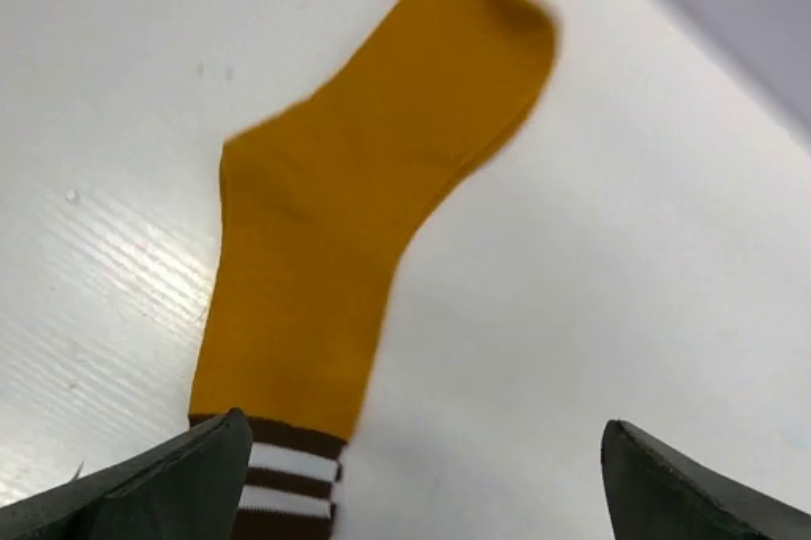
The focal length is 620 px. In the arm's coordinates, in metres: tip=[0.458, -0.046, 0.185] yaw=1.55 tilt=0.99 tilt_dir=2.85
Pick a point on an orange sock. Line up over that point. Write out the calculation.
Orange sock: at (340, 242)
Going straight down, the gripper lands at: (311, 410)
Offset right in the image ≈ 0.011 m
Offset up in the image ≈ 0.083 m
Image right, in the arm's axes = (cos(yaw), sin(yaw)) = (cos(1.55), sin(1.55)) = (0.021, 1.000)
Image up, in the arm's axes = (-sin(yaw), cos(yaw)) = (-1.000, 0.021)
Move = offset right × image right + offset up × image up = 0.011 × (0.021, 1.000) + 0.083 × (-1.000, 0.021) = (-0.083, 0.013) m
New position = tip + move = (0.458, -0.046) + (-0.083, 0.013) = (0.375, -0.033) m
Distance to move = √((-0.083)² + 0.013²) = 0.084 m
Already lined up (within 0.02 m)? 0.084 ≥ 0.02, so no
